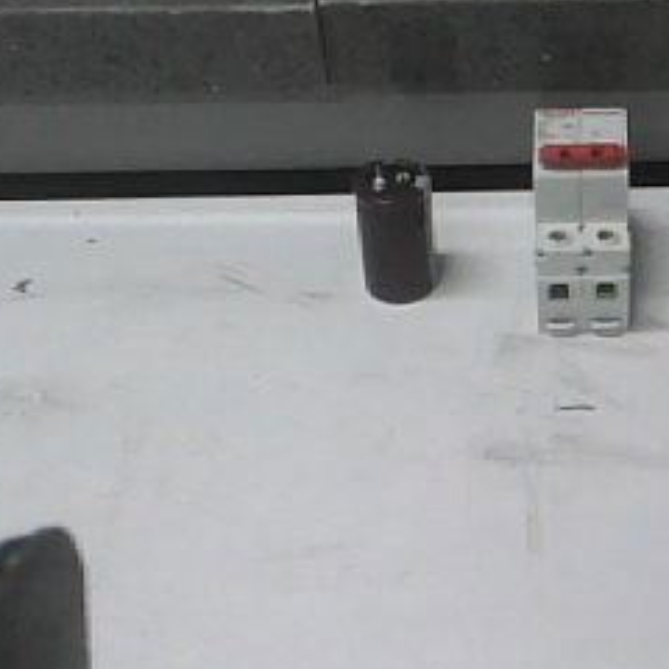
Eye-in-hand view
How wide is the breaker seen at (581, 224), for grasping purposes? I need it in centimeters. It's about 3.4 cm across.
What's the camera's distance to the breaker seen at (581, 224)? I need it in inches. Looks like 19.9 in.
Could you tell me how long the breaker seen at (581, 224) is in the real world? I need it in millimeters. It measures roughly 84 mm.
